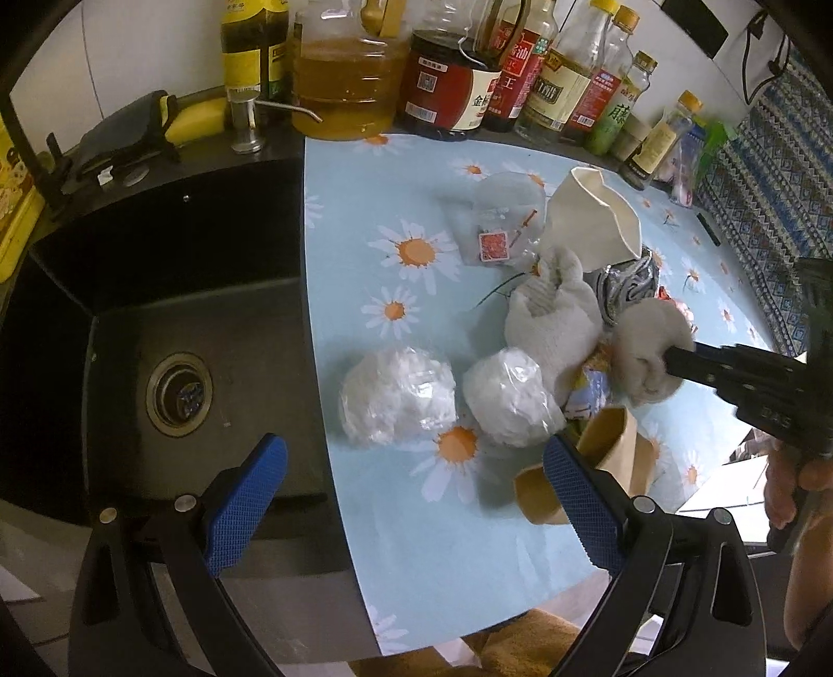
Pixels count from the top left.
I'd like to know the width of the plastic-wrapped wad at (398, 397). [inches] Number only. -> 2.2
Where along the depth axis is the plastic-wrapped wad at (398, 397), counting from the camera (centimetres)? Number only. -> 13.8
